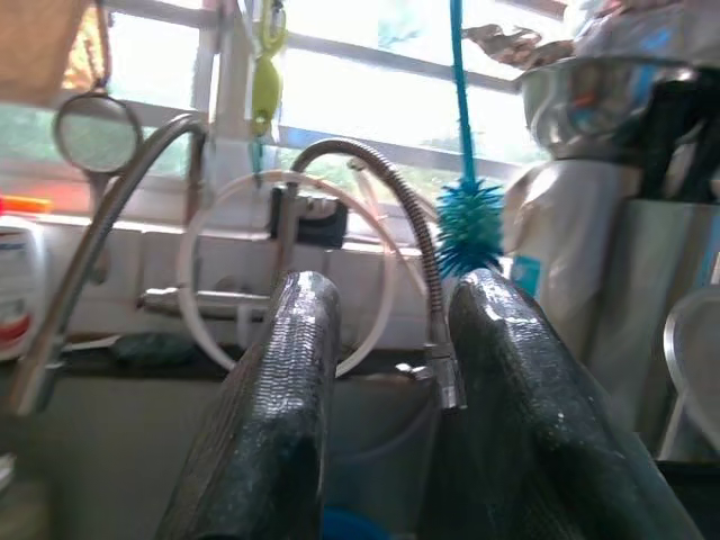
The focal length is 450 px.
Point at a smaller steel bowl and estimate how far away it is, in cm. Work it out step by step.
Location: (586, 104)
Edges: (608, 57), (608, 158)
Size in the image = 158 - 57 = 101 px
Real size ≈ 9.3 cm
Depth = focal length × real size / size in the image = 450 × 9.3 / 101 = 41.4 cm
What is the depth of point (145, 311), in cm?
42.6
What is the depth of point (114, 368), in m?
0.422
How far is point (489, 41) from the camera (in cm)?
44.2
